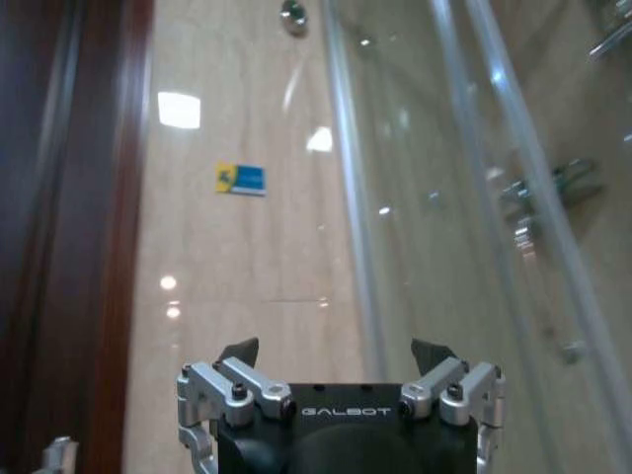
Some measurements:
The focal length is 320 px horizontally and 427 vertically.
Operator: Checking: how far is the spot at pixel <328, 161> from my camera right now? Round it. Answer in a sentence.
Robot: In this image, the depth of the spot at pixel <328, 161> is roughly 0.96 meters.
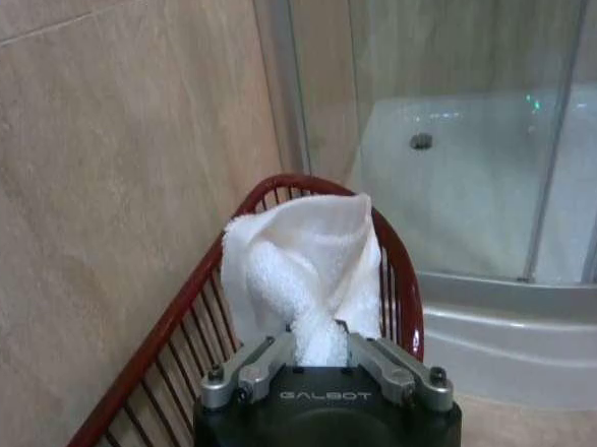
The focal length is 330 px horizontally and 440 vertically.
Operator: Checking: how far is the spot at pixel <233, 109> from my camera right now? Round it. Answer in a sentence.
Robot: In this image, the depth of the spot at pixel <233, 109> is roughly 0.41 meters.
